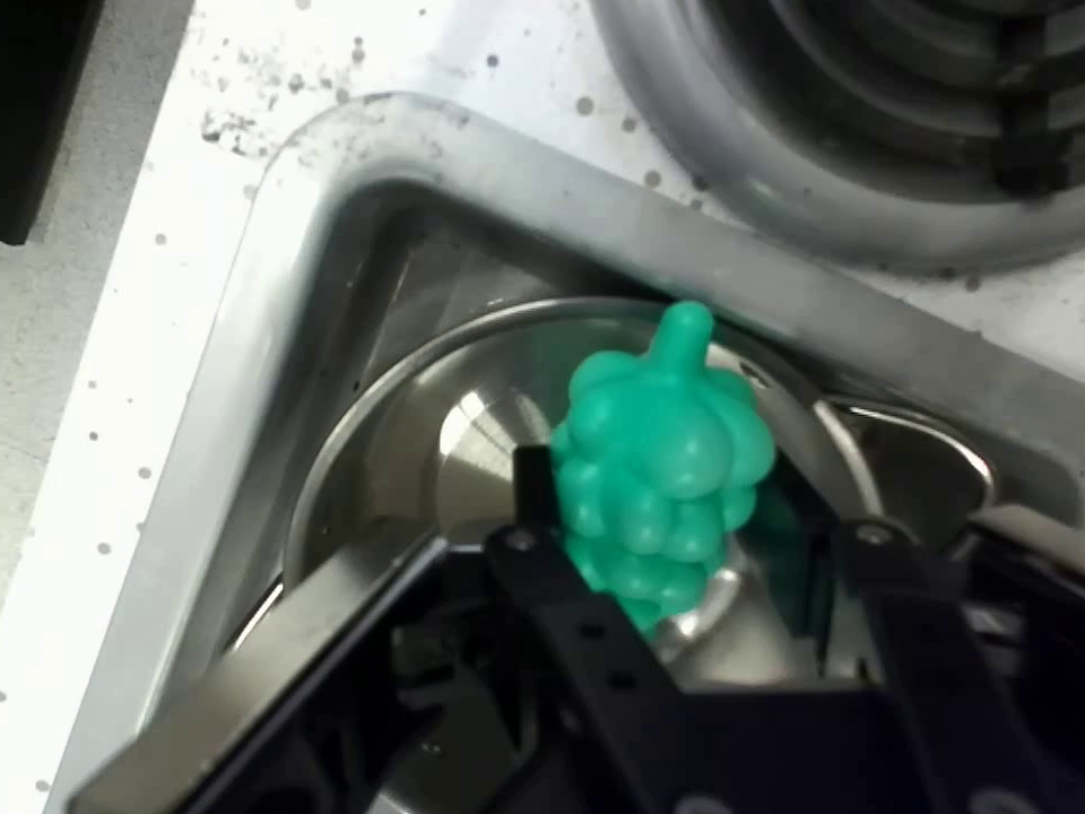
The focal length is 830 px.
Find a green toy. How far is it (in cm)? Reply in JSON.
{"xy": [662, 448], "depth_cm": 13.5}
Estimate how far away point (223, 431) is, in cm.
17.2
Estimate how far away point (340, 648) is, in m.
0.100
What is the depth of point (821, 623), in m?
0.126
